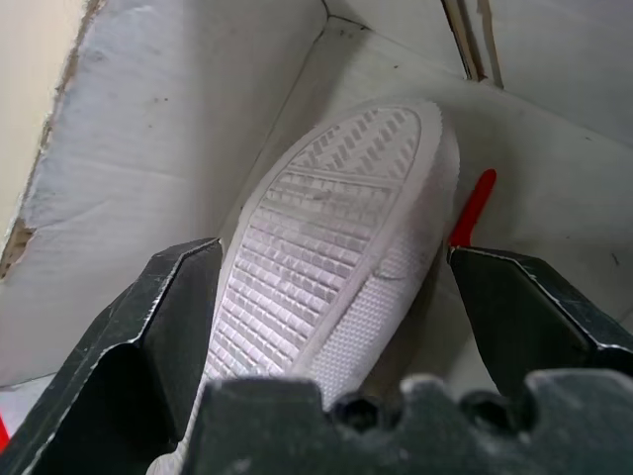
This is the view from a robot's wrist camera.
the point at (x=334, y=48) z distance from camera: 15.2 centimeters
far object the point at (x=177, y=414) vs the small grey fabric sneaker at (x=326, y=288): the small grey fabric sneaker at (x=326, y=288)
the point at (x=487, y=304) vs the point at (x=340, y=201) farther: the point at (x=340, y=201)
sensor-to-point at (x=268, y=355) distance: 10.7 centimeters
depth at the point at (x=361, y=246): 9.5 centimeters
